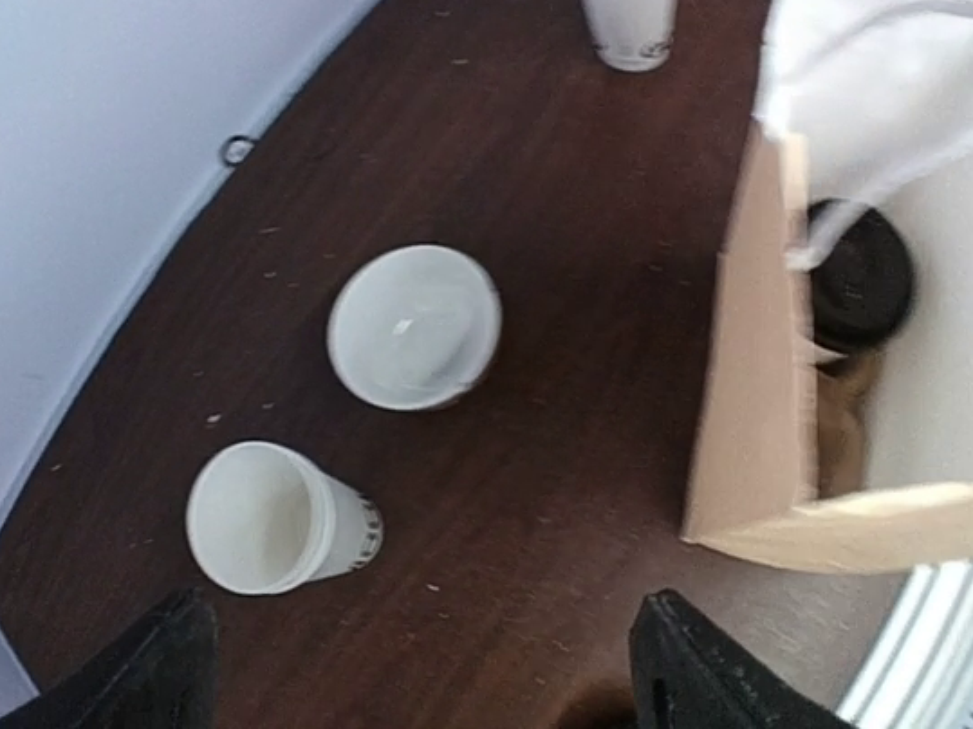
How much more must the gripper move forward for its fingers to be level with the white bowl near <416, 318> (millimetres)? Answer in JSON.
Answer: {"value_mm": 350}
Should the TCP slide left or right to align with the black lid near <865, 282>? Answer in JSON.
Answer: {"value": "right"}
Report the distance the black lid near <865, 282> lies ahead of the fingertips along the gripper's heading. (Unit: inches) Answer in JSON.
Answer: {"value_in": 7.2}
